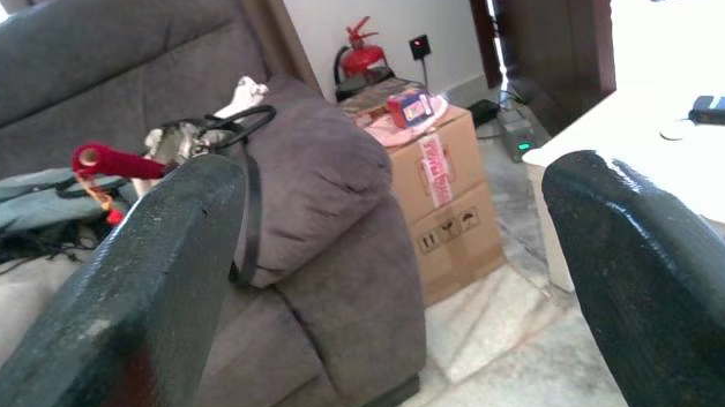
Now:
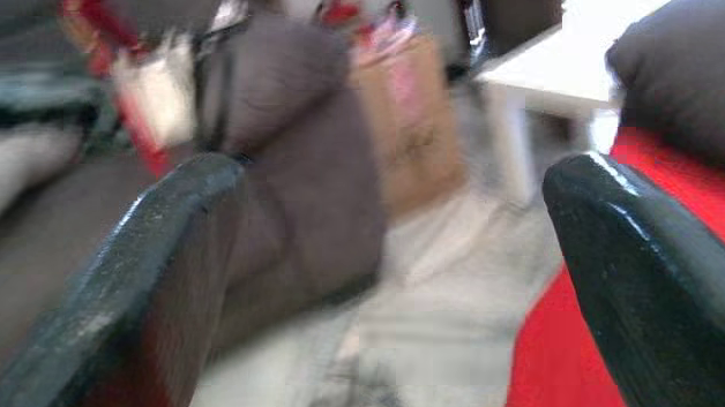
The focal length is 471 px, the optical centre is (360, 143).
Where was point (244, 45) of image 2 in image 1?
[271, 156]
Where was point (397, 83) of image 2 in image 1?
[432, 161]
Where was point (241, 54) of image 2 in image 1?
[269, 169]
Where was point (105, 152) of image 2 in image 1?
hidden
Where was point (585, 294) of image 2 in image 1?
on the gripper
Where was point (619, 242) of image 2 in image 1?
on the gripper
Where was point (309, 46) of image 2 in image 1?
[343, 163]
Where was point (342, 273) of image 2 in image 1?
[382, 384]
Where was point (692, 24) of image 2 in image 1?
out of view
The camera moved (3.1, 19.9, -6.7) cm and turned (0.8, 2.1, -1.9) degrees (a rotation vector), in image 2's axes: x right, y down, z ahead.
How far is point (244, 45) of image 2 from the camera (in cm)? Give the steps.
Match in image 1: (271, 156)
Lens distortion: small
Corrected for the turn = (271, 156) rotated by (-0.8, -2.1, 1.9) degrees = (252, 159)
Parallax in y = 159 - 45 = 114 px
Pixels from centre = 159 - 143 = 16 px
Depth = (focal length * move down - pixels from centre * move ahead) / parallax = (471 * 19.9 - 16 * (-6.7)) / 114 = (9372.9 - (-107.2)) / 114 = 9480.1 / 114 = 83.2 cm
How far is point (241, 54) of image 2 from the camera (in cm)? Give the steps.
Match in image 1: (269, 169)
Lens distortion: small
Corrected for the turn = (269, 169) rotated by (-0.8, -2.1, 1.9) degrees = (250, 172)
Parallax in y = 172 - 54 = 118 px
Pixels from centre = 172 - 143 = 29 px
Depth = (focal length * move down - pixels from centre * move ahead) / parallax = (471 * 19.9 - 29 * (-6.7)) / 118 = (9372.9 - (-194.3)) / 118 = 9567.2 / 118 = 81.1 cm
